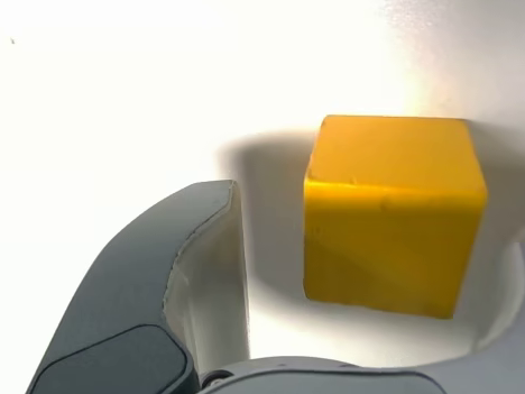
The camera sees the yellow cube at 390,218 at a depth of 10.0 centimetres.
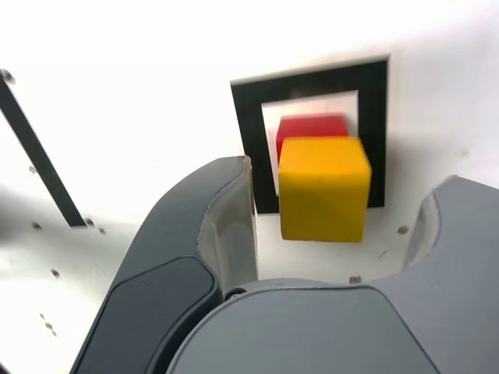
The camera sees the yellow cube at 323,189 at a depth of 14.2 centimetres.
